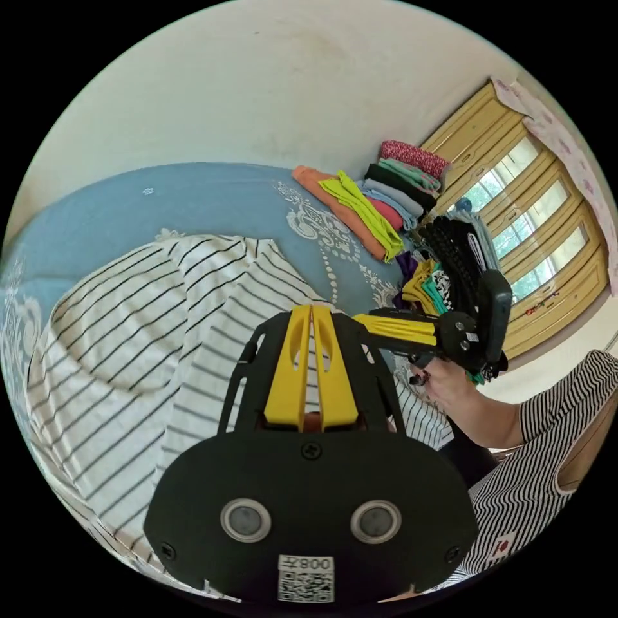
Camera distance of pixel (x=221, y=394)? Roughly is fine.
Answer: 19 centimetres
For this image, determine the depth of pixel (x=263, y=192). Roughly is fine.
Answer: 46 centimetres
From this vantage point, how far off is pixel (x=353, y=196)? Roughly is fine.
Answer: 58 centimetres
